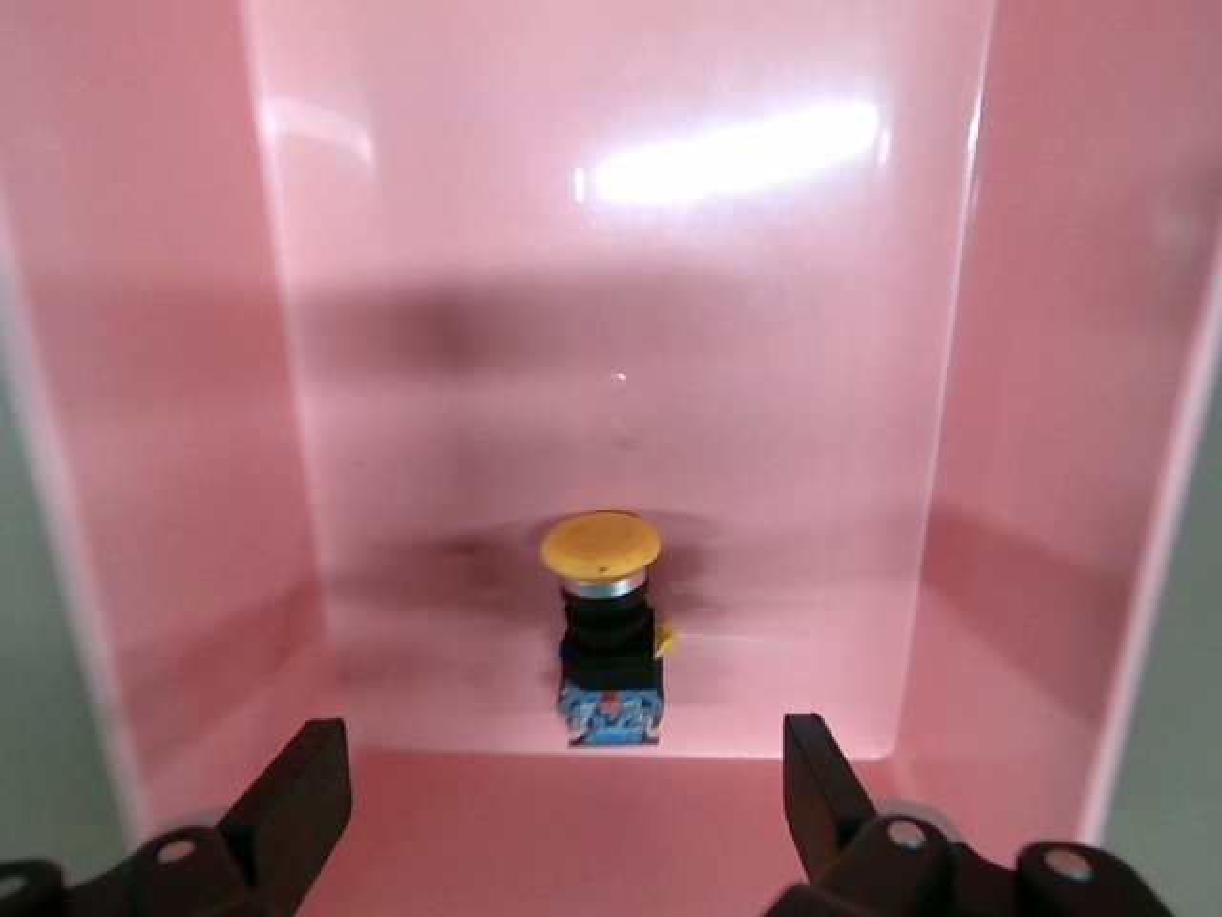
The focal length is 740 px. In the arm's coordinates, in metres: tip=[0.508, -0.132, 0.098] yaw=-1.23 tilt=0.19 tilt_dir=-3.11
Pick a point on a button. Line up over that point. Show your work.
Button: at (602, 619)
Spot straight below the gripper: (591, 586)
Error right in the image ≈ 0.004 m
Error up in the image ≈ -0.013 m
Image right, in the arm's axes = (cos(yaw), sin(yaw)) = (cos(-1.23), sin(-1.23)) = (0.334, -0.942)
Image up, in the arm's axes = (-sin(yaw), cos(yaw)) = (0.942, 0.334)
Move = error right * image right + error up * image up = 0.004 * (0.334, -0.942) + (-0.013) * (0.942, 0.334) = (-0.011, -0.008) m
Target = tip + move = (0.508, -0.132) + (-0.011, -0.008) = (0.497, -0.140) m
Length of the move = sqrt((-0.011)^2 + (-0.008)^2) = 0.014 m
Lined up before the move (within 0.02 m)? 0.014 < 0.02, so yes
